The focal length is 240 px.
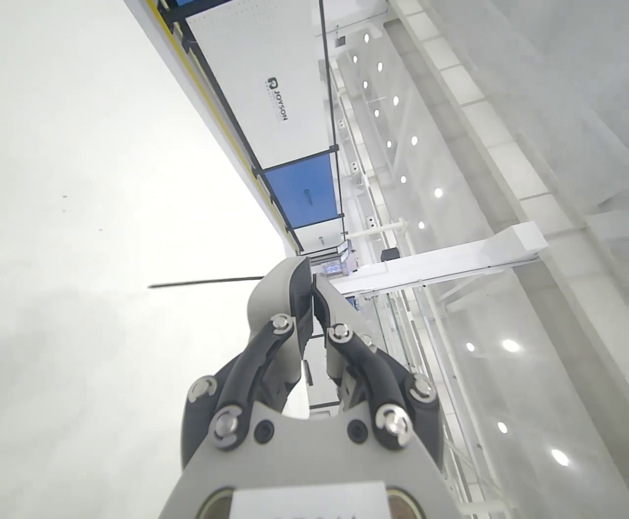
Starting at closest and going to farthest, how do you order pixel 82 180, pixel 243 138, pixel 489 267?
pixel 82 180 < pixel 243 138 < pixel 489 267

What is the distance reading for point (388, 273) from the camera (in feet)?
10.196

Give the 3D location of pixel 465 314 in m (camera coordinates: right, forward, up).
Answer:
(2.496, 3.566, -0.639)

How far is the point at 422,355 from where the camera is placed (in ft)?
14.624

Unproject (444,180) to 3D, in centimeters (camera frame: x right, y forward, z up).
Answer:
(208.7, 341.3, 142.9)

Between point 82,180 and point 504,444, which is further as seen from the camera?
point 504,444

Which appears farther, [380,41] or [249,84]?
[380,41]

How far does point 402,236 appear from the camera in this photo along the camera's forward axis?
4.406 meters

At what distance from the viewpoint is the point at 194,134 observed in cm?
36.9

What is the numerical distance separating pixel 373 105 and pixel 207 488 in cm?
634.9

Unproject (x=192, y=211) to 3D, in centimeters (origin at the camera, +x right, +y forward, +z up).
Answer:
(-16.4, 31.9, 8.9)

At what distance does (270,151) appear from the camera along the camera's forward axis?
6.871 feet

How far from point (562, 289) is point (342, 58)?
6393 millimetres

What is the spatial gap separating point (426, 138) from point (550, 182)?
195.8 cm

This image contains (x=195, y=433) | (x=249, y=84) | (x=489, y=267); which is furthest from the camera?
(x=489, y=267)

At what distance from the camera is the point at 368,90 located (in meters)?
4.818

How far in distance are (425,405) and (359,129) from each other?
6058 mm

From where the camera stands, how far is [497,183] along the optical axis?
2.701 meters

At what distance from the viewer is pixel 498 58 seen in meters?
2.568

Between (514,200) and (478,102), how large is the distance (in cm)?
151.0

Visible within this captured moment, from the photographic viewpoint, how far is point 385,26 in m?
4.080

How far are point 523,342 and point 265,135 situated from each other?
143.45 inches

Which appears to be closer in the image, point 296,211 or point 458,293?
point 296,211
